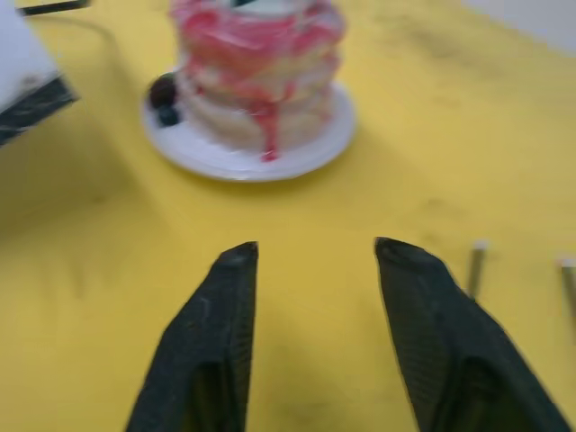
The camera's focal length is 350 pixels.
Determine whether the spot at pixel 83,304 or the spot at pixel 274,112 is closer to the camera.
The spot at pixel 83,304 is the nearer one.
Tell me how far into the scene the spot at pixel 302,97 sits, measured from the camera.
Somewhere near 17 cm.
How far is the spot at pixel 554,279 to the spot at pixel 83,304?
~21 cm
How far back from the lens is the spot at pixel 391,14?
It's roughly 34 cm from the lens.
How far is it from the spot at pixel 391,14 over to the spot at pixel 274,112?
It's about 25 cm.
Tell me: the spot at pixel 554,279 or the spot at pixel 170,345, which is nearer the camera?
Should be the spot at pixel 170,345.
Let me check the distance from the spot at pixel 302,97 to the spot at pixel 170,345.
Best guess: 13 cm.
